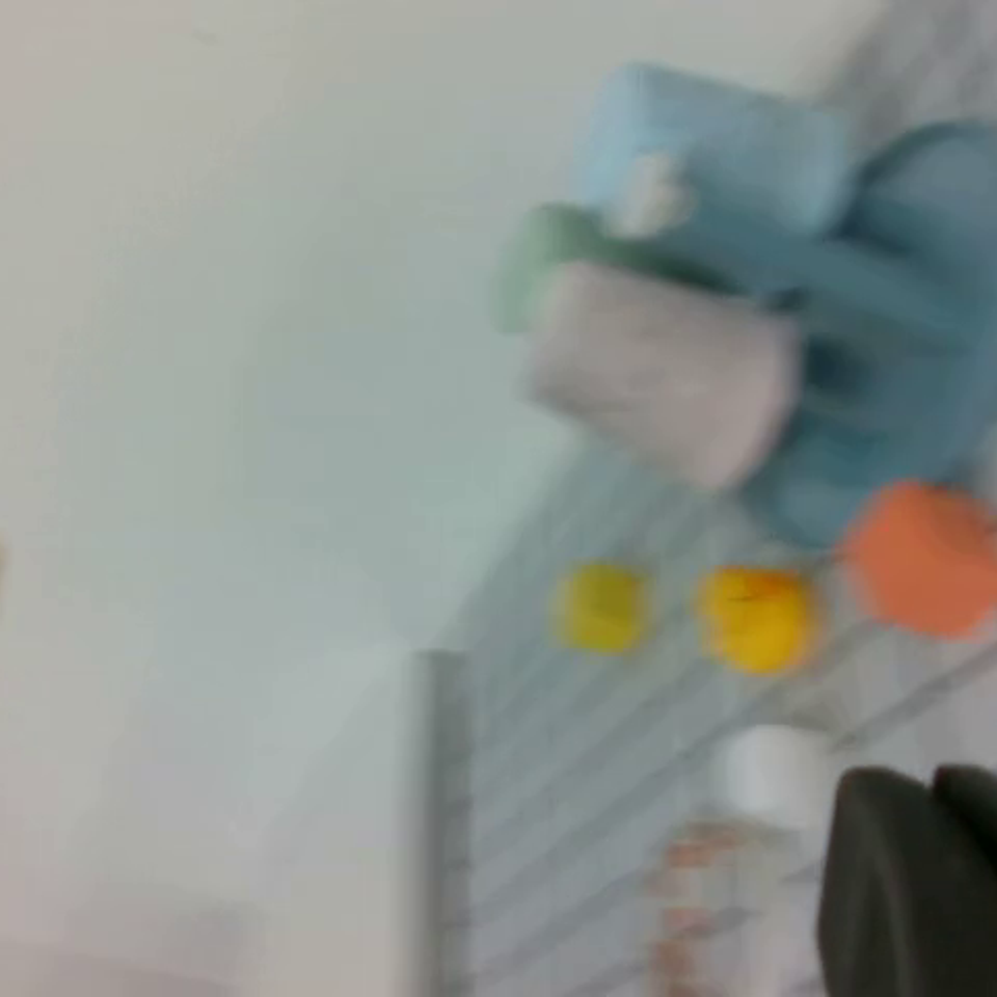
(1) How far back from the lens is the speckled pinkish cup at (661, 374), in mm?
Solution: 432mm
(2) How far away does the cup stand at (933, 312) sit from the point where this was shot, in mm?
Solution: 408mm
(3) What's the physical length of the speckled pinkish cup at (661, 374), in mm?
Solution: 94mm
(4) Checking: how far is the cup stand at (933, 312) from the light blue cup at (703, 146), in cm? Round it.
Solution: 9cm
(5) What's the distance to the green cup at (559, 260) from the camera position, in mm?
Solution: 458mm
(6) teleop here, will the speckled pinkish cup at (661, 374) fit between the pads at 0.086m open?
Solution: Yep
